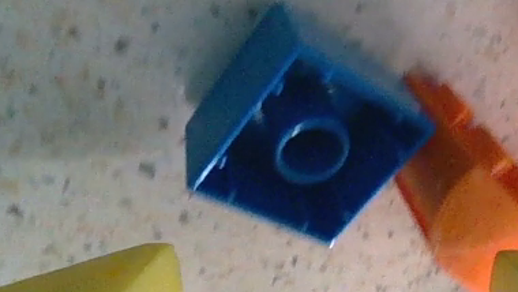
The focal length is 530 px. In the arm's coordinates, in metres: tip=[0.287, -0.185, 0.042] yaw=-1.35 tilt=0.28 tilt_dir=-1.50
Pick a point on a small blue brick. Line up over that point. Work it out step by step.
Small blue brick: at (301, 130)
Going straight down, the gripper lands at: (321, 238)
Offset right in the picture ≈ -0.001 m
Offset up in the picture ≈ 0.021 m
Picture right, in the arm's axes = (cos(yaw), sin(yaw)) = (cos(-1.35), sin(-1.35)) = (0.219, -0.976)
Picture up, in the arm's axes = (-sin(yaw), cos(yaw)) = (0.976, 0.219)
Move = offset right · picture right + offset up · picture up = -0.001 · (0.219, -0.976) + 0.021 · (0.976, 0.219) = (0.020, 0.006) m
Target = tip + move = (0.287, -0.185) + (0.020, 0.006) = (0.307, -0.179) m
Length of the move = √(0.020² + 0.006²) = 0.021 m
Lined up before moving (within 0.02 m)? 0.021 ≥ 0.02, so no
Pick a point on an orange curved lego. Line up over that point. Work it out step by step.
Orange curved lego: at (477, 208)
Going straight down, the gripper lands at: (321, 238)
Offset right in the picture ≈ 0.026 m
Offset up in the picture ≈ 0.011 m
Picture right, in the arm's axes = (cos(yaw), sin(yaw)) = (cos(-1.35), sin(-1.35)) = (0.219, -0.976)
Picture up, in the arm's axes = (-sin(yaw), cos(yaw)) = (0.976, 0.219)
Move = offset right · picture right + offset up · picture up = 0.026 · (0.219, -0.976) + 0.011 · (0.976, 0.219) = (0.016, -0.023) m
Target = tip + move = (0.287, -0.185) + (0.016, -0.023) = (0.303, -0.208) m
Length of the move = √(0.016² + (-0.023)²) = 0.028 m
Lined up before moving (within 0.02 m)? 0.028 ≥ 0.02, so no
